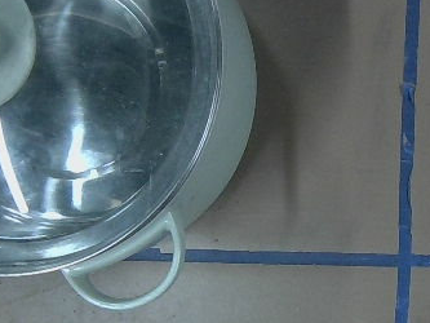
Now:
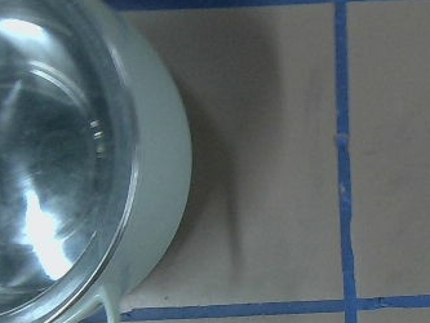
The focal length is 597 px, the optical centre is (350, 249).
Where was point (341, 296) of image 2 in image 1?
[395, 251]
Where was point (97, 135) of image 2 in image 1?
[161, 63]
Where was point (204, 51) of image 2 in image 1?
out of view
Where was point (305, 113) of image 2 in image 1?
[372, 58]
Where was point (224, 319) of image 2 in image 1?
[273, 267]
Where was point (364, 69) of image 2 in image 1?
out of view
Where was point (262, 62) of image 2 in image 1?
[332, 3]
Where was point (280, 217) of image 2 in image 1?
[339, 165]
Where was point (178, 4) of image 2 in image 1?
out of view
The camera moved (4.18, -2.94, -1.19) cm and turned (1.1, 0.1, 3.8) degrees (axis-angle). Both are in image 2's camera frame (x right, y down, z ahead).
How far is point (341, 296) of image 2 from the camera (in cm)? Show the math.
Match in image 1: (395, 251)
Lens distortion: small
Corrected for the turn = (395, 251) rotated by (-1.1, -0.1, -3.8) degrees = (394, 260)
Disparity in x = 394 - 341 = 53 px
Pixels from centre = 394 - 350 = 44 px
Depth = (focal length · move right - pixels from centre · move ahead) / disparity = (597 · 4.18 - 44 · (-1.19)) / 53 = (2495.46 - (-52.36)) / 53 = 2547.82 / 53 = 48.1 cm
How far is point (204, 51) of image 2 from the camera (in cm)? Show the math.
Match in image 1: out of view, so can't triangulate
Depth by eye ≈ 45.6 cm
